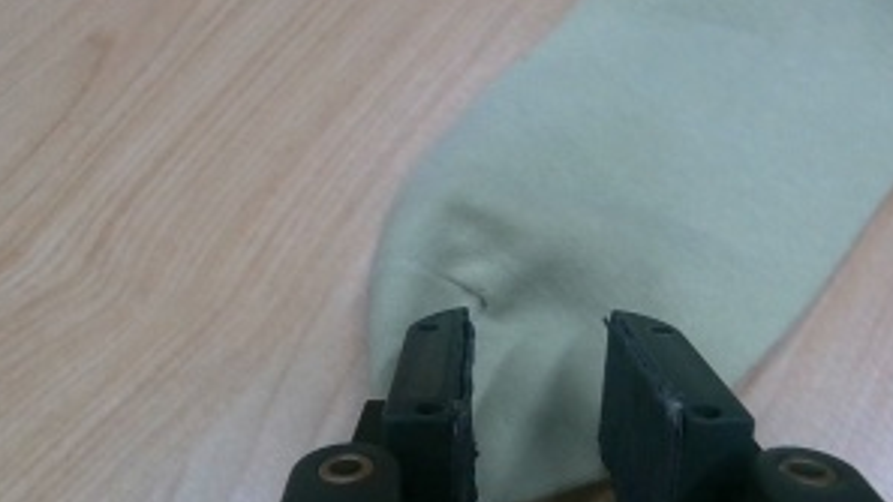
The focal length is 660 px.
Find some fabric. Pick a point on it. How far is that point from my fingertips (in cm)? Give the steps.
Where the fingertips would meet: at (533, 389), depth ≈ 11.4 cm
Fabric: at (656, 181), depth ≈ 12.9 cm
Forward = object depth − fingertip depth = 12.9 − 11.4 = 1.5 cm
Right of the fingertips ≈ 2.6 cm
Down from the fingertips ≈ -4.0 cm
Total distance = √(forward² + right² + down²) = √(1.5² + 2.6² + (-4.0)²) = 5.0 cm
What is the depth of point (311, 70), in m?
0.151
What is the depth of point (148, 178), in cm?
14.3
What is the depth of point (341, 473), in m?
0.071
